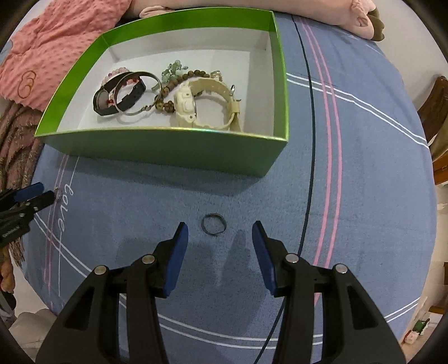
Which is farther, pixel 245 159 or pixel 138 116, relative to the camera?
pixel 138 116

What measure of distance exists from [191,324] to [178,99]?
0.694ft

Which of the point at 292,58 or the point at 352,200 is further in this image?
the point at 292,58

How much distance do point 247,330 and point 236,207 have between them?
0.417ft

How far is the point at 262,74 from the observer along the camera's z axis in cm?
18.1

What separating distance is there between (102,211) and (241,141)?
16.8cm

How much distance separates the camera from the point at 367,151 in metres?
0.156

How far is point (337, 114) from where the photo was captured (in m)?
0.170

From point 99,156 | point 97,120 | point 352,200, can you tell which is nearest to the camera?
point 352,200

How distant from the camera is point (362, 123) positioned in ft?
0.542

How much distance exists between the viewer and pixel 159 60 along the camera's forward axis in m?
0.207

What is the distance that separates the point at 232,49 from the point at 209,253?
10.54 inches

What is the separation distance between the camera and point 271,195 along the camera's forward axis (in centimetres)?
15.3

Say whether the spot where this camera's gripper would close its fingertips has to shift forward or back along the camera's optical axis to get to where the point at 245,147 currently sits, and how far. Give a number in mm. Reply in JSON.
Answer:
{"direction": "back", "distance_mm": 28}

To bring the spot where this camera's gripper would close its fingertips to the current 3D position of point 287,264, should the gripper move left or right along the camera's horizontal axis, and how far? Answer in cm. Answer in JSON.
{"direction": "right", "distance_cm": 3.0}

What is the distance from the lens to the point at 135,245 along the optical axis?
14.9cm

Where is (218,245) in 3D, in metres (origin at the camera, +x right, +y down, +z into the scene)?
(-0.002, 0.055, 0.146)

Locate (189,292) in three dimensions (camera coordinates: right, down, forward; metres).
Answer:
(-0.029, 0.103, 0.136)

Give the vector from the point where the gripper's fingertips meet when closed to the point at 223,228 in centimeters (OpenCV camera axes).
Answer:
(0.1, 0.4, 2.0)

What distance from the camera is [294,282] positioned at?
2.33 inches

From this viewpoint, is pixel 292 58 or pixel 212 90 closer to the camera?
pixel 212 90

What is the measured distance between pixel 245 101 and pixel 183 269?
0.608ft

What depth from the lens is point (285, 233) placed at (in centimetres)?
14.4

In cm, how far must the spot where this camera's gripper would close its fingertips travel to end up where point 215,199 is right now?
3.4

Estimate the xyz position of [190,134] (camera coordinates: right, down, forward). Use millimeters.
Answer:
(-17, -28, 95)

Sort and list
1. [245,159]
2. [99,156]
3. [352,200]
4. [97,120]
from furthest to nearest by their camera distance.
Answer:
[97,120], [99,156], [352,200], [245,159]

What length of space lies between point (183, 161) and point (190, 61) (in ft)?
0.540
